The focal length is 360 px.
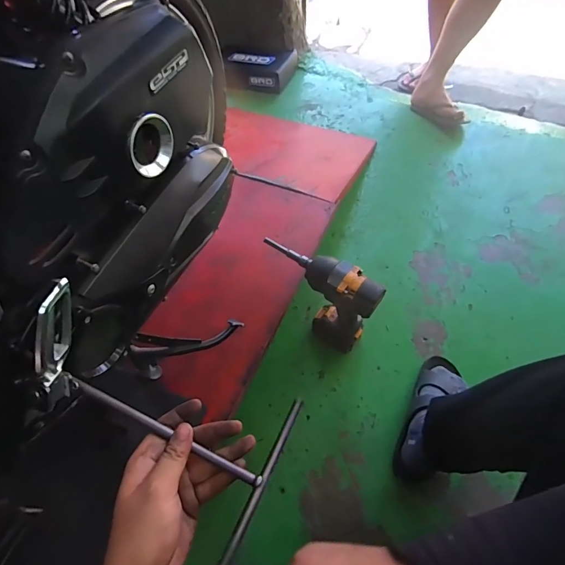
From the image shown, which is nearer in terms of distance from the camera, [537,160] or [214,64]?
[214,64]

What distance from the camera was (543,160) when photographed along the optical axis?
123.8 centimetres

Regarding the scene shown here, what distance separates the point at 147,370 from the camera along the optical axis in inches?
29.00

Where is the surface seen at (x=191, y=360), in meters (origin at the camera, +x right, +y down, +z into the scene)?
(-0.193, 0.164, 0.749)

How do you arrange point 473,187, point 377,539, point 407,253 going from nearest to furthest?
point 377,539 → point 407,253 → point 473,187

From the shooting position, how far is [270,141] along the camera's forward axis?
1.211 metres

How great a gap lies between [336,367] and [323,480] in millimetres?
248

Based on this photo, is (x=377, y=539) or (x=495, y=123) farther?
(x=495, y=123)

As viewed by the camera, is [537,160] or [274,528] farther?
[537,160]

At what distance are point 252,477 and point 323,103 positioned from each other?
1432 mm

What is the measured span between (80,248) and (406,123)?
1297 millimetres

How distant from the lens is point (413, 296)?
3.162ft

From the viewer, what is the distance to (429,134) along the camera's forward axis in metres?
1.325

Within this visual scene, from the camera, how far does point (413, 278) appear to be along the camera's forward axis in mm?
992

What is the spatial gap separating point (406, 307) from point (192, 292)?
545mm

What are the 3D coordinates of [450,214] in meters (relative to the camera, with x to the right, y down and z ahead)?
(0.521, -0.211, 1.129)

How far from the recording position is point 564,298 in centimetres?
98.9

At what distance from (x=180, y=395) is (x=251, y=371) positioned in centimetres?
14.9

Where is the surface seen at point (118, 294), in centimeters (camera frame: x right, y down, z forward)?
(-21.4, 1.5, 46.3)

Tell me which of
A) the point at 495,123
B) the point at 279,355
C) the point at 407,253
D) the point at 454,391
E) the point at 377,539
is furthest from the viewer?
the point at 495,123

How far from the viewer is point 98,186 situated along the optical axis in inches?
15.59

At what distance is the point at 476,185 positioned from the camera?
1195 millimetres

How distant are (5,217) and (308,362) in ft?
2.263
